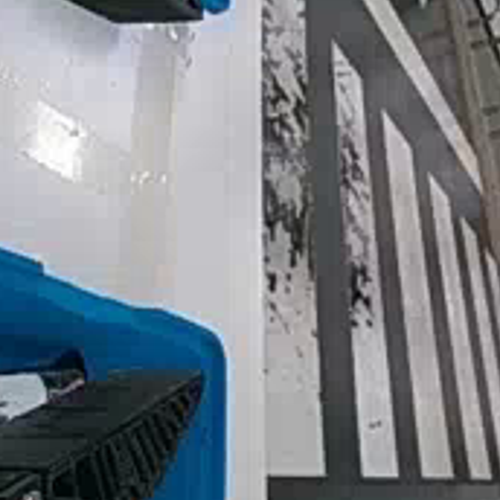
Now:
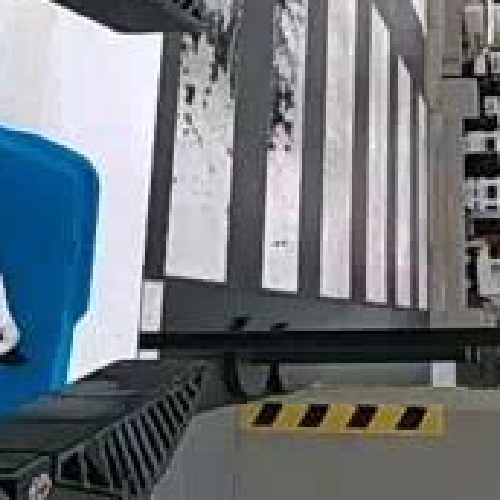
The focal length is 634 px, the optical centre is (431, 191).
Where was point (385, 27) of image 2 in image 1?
[443, 192]
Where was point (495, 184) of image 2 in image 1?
out of view
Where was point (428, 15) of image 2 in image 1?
[482, 175]
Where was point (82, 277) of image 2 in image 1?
[215, 469]
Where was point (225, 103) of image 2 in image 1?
[305, 286]
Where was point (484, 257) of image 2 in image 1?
out of view
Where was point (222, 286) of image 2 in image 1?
[323, 480]
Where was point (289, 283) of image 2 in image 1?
[389, 468]
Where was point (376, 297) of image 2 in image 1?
[480, 473]
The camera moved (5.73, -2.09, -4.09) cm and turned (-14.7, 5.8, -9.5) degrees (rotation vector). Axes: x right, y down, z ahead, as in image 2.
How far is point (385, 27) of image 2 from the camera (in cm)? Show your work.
Match in image 1: (443, 192)
Lens distortion: small
Corrected for the turn = (443, 192) rotated by (14.7, -5.8, 9.5) degrees = (392, 23)
Shift in x = 392 − 385 = 7 px, too small to triangulate
Estimated depth ≈ 520.9 cm
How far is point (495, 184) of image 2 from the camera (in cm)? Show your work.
Match in image 1: out of view, so can't triangulate
Estimated depth ≈ 990.9 cm
